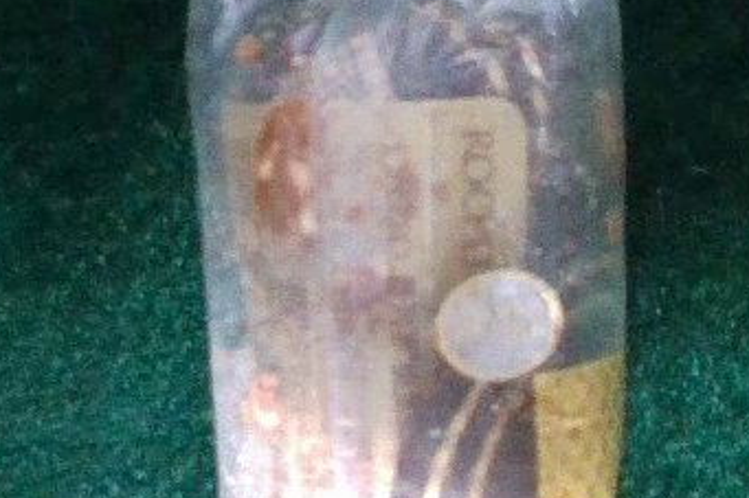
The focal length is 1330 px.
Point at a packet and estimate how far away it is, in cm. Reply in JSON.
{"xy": [407, 112], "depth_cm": 13.0}
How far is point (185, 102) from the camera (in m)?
0.164
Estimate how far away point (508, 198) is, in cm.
13.1
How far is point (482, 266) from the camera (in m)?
0.131
